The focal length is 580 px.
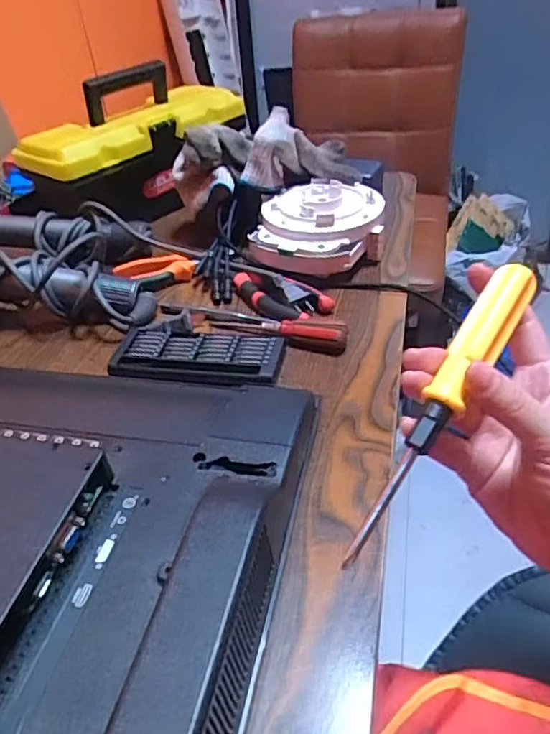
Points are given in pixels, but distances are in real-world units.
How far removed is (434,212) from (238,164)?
32.04 inches

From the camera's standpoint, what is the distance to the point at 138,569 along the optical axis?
1.058ft

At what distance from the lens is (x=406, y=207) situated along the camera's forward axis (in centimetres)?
75.5

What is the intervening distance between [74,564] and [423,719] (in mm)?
311

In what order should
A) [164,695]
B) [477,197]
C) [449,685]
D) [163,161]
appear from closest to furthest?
[164,695] → [449,685] → [163,161] → [477,197]

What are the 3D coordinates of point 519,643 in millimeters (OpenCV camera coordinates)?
(239, 270, 561)

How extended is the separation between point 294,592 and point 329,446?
0.125 m

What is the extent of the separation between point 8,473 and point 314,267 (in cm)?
37.4

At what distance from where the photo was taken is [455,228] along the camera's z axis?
5.295ft

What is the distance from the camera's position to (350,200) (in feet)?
2.137

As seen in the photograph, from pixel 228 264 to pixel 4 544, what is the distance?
1.328 feet

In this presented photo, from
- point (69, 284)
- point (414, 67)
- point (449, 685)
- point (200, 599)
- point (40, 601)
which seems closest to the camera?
point (200, 599)

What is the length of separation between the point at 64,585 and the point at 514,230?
1644 millimetres

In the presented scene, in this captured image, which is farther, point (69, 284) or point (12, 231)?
point (12, 231)

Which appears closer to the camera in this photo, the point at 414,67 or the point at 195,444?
the point at 195,444

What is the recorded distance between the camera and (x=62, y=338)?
58.5cm

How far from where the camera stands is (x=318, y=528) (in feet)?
1.269

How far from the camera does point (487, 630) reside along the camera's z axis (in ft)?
1.928

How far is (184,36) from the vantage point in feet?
4.821

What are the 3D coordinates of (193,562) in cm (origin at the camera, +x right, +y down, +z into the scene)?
(-4.2, 10.2, 29.8)

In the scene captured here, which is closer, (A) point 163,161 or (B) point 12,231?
(B) point 12,231

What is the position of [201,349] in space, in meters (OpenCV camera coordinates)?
(-0.068, -0.016, 0.534)

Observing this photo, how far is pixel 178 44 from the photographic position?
1536 millimetres
